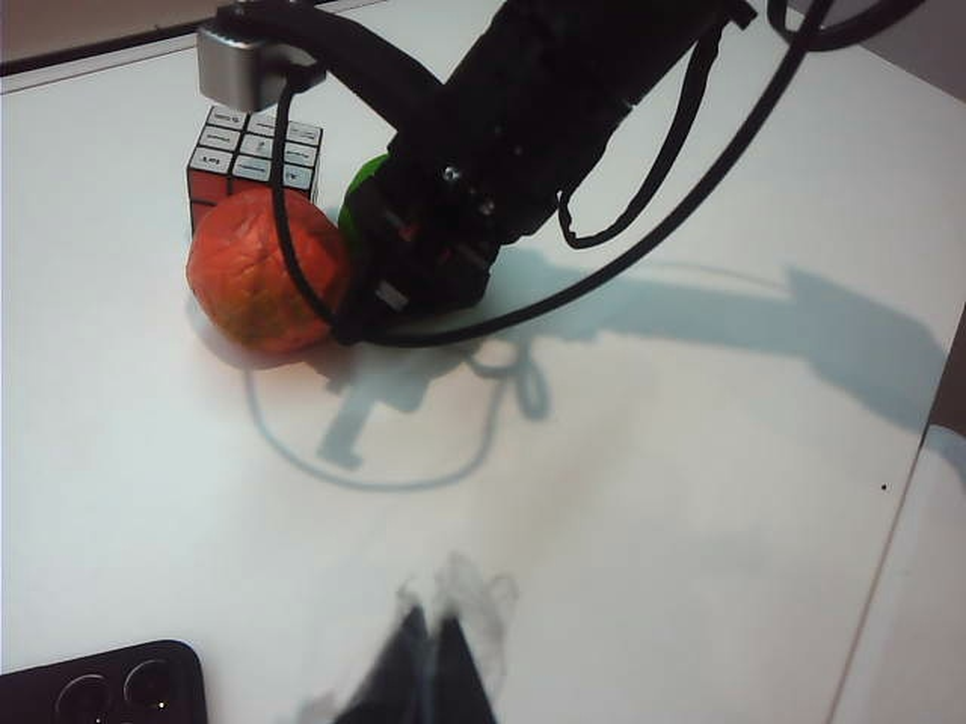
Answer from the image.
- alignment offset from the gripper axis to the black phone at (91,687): left 12 centimeters, then down 12 centimeters
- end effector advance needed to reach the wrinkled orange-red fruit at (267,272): 21 centimeters
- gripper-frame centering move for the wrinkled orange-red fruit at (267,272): left 9 centimeters, then down 3 centimeters
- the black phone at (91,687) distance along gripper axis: 8 centimeters
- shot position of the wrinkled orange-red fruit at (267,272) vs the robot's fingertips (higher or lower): higher
